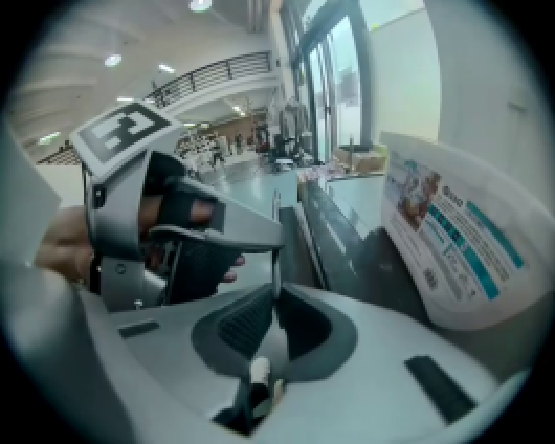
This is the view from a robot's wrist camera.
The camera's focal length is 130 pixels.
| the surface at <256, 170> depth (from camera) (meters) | 3.16 |
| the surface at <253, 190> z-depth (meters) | 2.29 |
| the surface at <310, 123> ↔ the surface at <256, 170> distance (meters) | 1.67 |
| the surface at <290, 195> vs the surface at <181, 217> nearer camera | surface at <181, 217> |
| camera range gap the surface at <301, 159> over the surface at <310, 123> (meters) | 0.48 |
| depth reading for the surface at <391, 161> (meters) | 0.08 |
